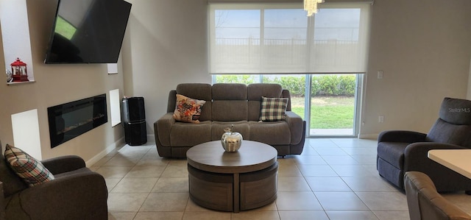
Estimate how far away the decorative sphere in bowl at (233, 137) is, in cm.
297.3
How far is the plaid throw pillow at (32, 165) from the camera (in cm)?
196.1
